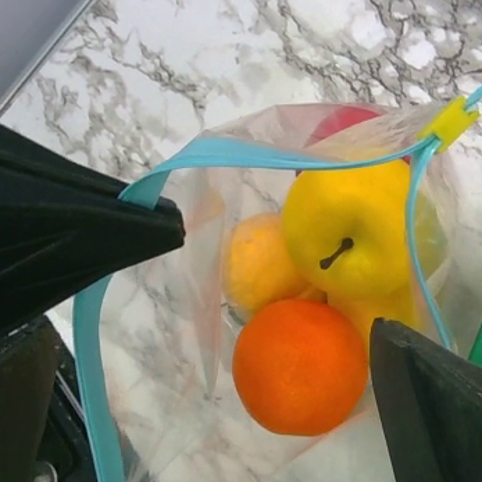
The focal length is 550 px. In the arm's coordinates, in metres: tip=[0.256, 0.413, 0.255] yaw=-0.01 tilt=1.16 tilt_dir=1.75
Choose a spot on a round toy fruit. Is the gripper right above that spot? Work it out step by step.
Round toy fruit: pixel (302, 360)
Where the gripper would land: (333, 364)
Error right in the image ≈ -0.014 m
Error up in the image ≈ 0.002 m
Image right, in the arm's axes = (cos(yaw), sin(yaw)) = (cos(-0.01), sin(-0.01)) = (1.000, -0.010)
Image up, in the arm's axes = (-sin(yaw), cos(yaw)) = (0.010, 1.000)
Move = error right × image right + error up × image up = -0.014 × (1.000, -0.010) + 0.002 × (0.010, 1.000) = (-0.014, 0.002) m
New position = tip + move = (0.256, 0.413) + (-0.014, 0.002) = (0.242, 0.415) m
Distance to move = √((-0.014)² + 0.002²) = 0.014 m
Lined up (within 0.02 m)? 0.014 < 0.02, so yes
